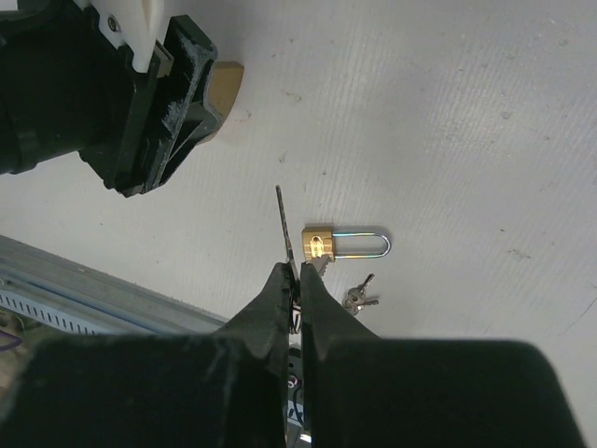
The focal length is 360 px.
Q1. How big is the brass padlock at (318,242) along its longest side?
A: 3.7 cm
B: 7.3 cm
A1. B: 7.3 cm

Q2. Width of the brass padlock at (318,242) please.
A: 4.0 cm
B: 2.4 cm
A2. B: 2.4 cm

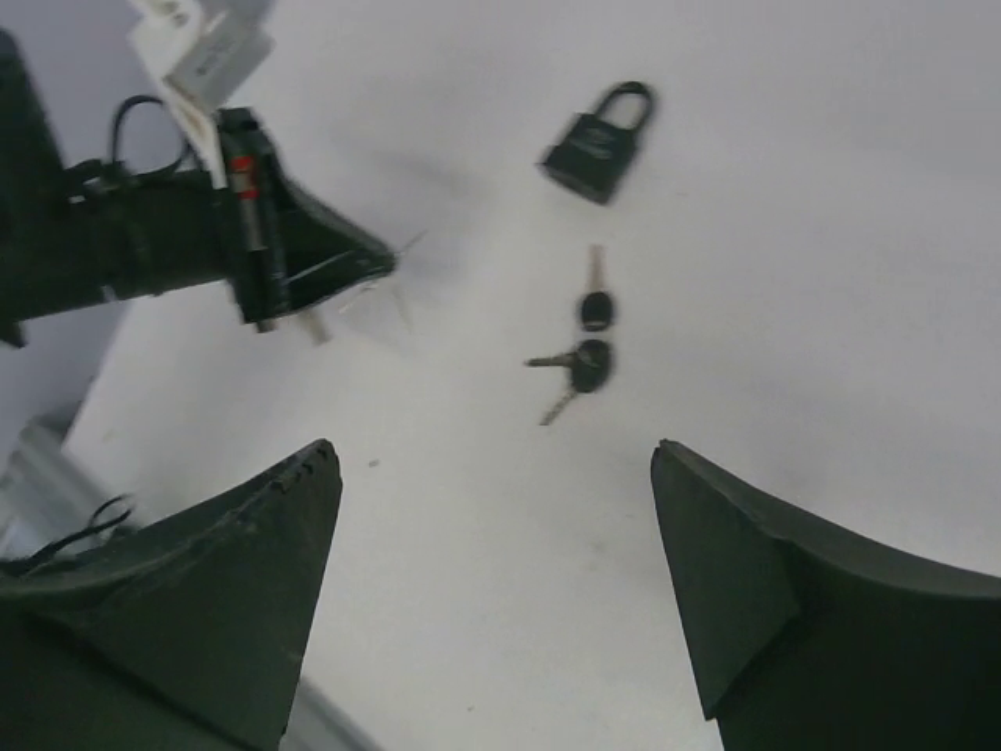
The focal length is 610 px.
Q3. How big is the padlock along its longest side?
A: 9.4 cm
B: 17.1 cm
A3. A: 9.4 cm

